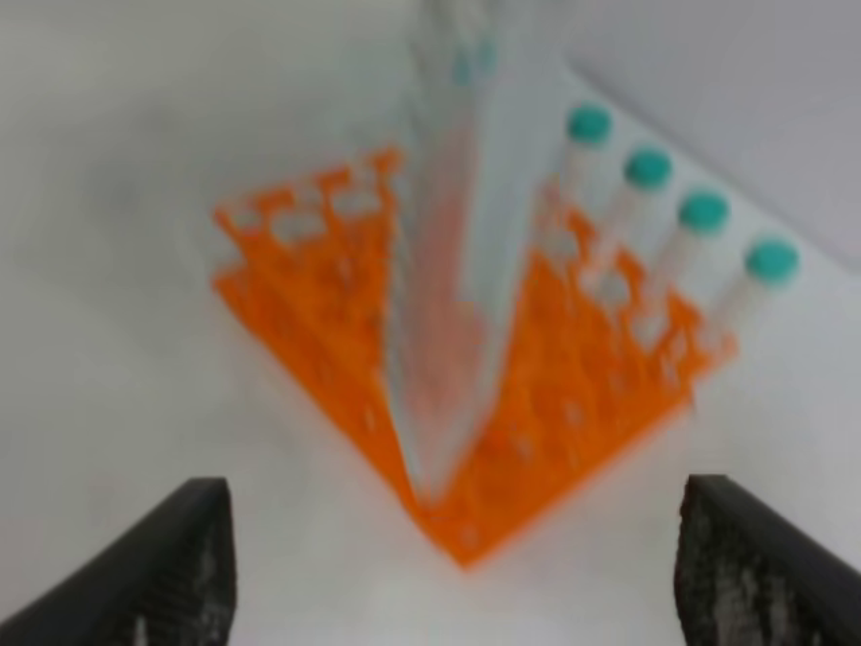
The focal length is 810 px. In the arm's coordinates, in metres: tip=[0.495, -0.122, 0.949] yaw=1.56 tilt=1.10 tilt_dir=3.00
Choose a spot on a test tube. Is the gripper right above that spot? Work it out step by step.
Test tube: pixel (650, 167)
Spot straight below the gripper: below the picture
Gap right in the picture ≈ 0.126 m
Gap up in the picture ≈ 0.240 m
Picture right, in the arm's axes = (cos(yaw), sin(yaw)) = (cos(1.56), sin(1.56)) = (0.011, 1.000)
Picture up, in the arm's axes = (-sin(yaw), cos(yaw)) = (-1.000, 0.011)
Move = gap right × picture right + gap up × picture up = 0.126 × (0.011, 1.000) + 0.240 × (-1.000, 0.011) = (-0.239, 0.129) m
New position = tip + move = (0.495, -0.122) + (-0.239, 0.129) = (0.256, 0.007) m
Length of the move = √((-0.239)² + 0.129²) = 0.272 m
Lined up (within 0.02 m)? 0.272 ≥ 0.02, so no
